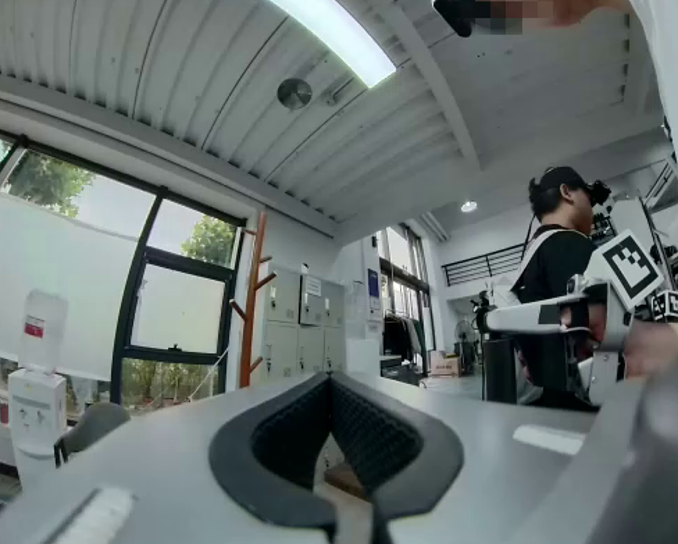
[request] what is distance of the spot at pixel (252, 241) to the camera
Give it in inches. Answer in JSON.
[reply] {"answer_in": 78}
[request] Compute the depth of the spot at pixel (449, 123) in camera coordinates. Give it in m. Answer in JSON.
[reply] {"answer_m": 1.46}
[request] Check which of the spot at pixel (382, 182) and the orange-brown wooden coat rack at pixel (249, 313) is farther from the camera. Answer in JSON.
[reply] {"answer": "spot at pixel (382, 182)"}
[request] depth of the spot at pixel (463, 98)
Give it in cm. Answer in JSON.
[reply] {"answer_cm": 128}
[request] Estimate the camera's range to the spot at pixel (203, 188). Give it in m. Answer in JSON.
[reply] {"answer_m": 1.74}
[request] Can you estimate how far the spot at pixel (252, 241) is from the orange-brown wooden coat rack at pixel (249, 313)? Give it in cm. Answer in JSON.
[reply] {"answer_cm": 151}
